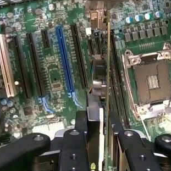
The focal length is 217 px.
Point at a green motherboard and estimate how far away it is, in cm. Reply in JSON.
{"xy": [53, 78], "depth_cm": 30.5}
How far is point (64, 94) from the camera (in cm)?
30.7
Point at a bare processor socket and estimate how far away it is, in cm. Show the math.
Position in the image: (154, 80)
Edge pixels: (148, 53), (159, 115)
Size in pixels = √((159 − 148)² + (115 − 53)²) = 63 px
Physical size ≈ 8.7 cm
Depth = focal length × physical size ÷ size in pixels = 217 × 8.7 ÷ 63 = 30.0 cm
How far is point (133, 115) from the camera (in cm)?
30.7
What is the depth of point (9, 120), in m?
0.31
